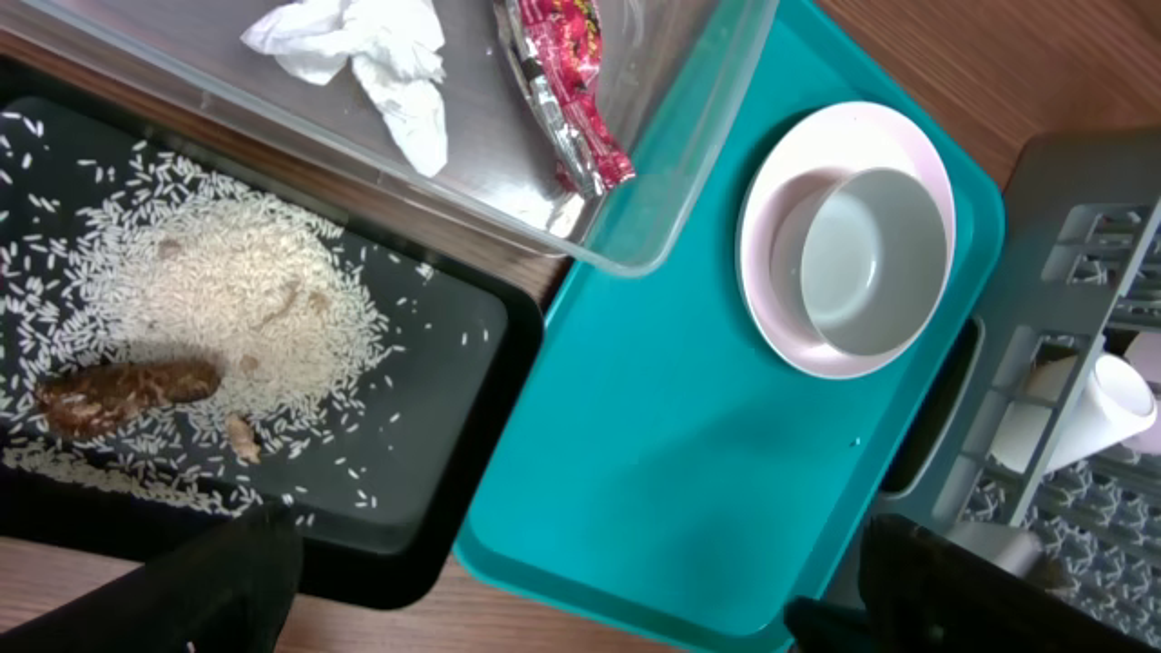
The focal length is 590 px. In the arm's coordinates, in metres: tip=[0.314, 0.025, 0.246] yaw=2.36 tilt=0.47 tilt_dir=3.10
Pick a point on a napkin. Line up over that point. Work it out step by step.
Napkin: pixel (381, 35)
Where the gripper would land: (422, 326)
Gap right in the image ≈ -0.019 m
Gap up in the image ≈ 0.135 m
Image right, in the arm's axes = (cos(yaw), sin(yaw)) = (cos(2.36), sin(2.36)) = (-0.710, 0.704)
Image up, in the arm's axes = (-sin(yaw), cos(yaw)) = (-0.704, -0.710)
Move = gap right · image right + gap up · image up = -0.019 · (-0.710, 0.704) + 0.135 · (-0.704, -0.710) = (-0.082, -0.109) m
Goal = tip + move = (0.314, 0.025) + (-0.082, -0.109) = (0.232, -0.084) m
Length of the move = √((-0.082)² + (-0.109)²) = 0.136 m
Lined up before the move (within 0.02 m)? 0.136 ≥ 0.02, so no
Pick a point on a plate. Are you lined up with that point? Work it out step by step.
Plate: pixel (857, 136)
Where the gripper would land: (422, 326)
Gap right in the image ≈ 0.285 m
Gap up in the image ≈ 0.119 m
Image right, in the arm's axes = (cos(yaw), sin(yaw)) = (cos(2.36), sin(2.36)) = (-0.710, 0.704)
Image up, in the arm's axes = (-sin(yaw), cos(yaw)) = (-0.704, -0.710)
Move = gap right · image right + gap up · image up = 0.285 · (-0.710, 0.704) + 0.119 · (-0.704, -0.710) = (-0.286, 0.116) m
Goal = tip + move = (0.314, 0.025) + (-0.286, 0.116) = (0.028, 0.141) m
Length of the move = √((-0.286)² + 0.116²) = 0.309 m
Lined up (within 0.02 m)? 0.309 ≥ 0.02, so no
